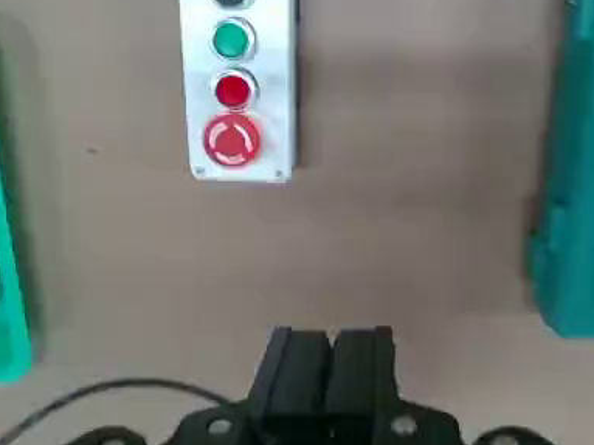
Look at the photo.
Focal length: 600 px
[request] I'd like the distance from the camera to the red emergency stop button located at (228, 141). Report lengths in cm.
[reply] 41 centimeters.
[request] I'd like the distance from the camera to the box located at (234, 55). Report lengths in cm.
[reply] 39 centimeters.
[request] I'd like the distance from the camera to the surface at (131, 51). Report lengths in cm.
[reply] 48 centimeters.
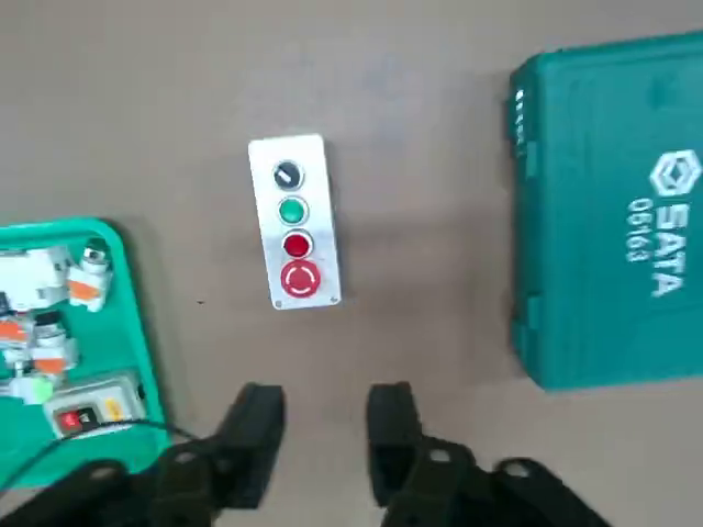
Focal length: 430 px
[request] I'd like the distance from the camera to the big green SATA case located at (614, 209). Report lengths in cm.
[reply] 41 centimeters.
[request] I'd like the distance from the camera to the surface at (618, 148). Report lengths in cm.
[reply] 39 centimeters.
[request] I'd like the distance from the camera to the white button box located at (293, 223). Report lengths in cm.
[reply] 41 centimeters.
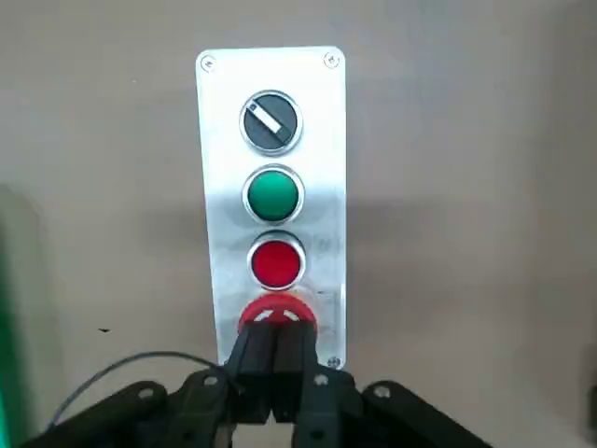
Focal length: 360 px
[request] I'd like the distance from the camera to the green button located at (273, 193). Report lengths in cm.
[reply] 17 centimeters.
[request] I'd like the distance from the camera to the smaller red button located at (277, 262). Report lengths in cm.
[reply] 18 centimeters.
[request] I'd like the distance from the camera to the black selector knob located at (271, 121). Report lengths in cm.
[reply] 16 centimeters.
